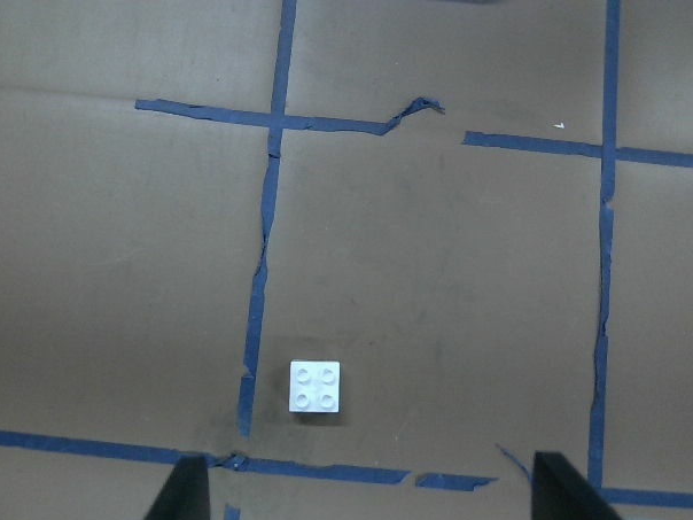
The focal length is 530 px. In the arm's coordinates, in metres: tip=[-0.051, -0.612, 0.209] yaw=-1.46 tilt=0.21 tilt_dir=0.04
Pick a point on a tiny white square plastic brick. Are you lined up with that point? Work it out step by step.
Tiny white square plastic brick: at (314, 379)
Going straight down, the gripper lands at: (343, 397)
Gap right in the image ≈ -0.019 m
Gap up in the image ≈ 0.014 m
Image right, in the arm's axes = (cos(yaw), sin(yaw)) = (cos(-1.46), sin(-1.46)) = (0.111, -0.994)
Image up, in the arm's axes = (-sin(yaw), cos(yaw)) = (0.994, 0.111)
Move = gap right × image right + gap up × image up = -0.019 × (0.111, -0.994) + 0.014 × (0.994, 0.111) = (0.012, 0.020) m
Target = tip + move = (-0.051, -0.612) + (0.012, 0.020) = (-0.039, -0.592) m
Length of the move = √(0.012² + 0.020²) = 0.023 m
Lined up (within 0.02 m)? 0.023 ≥ 0.02, so no
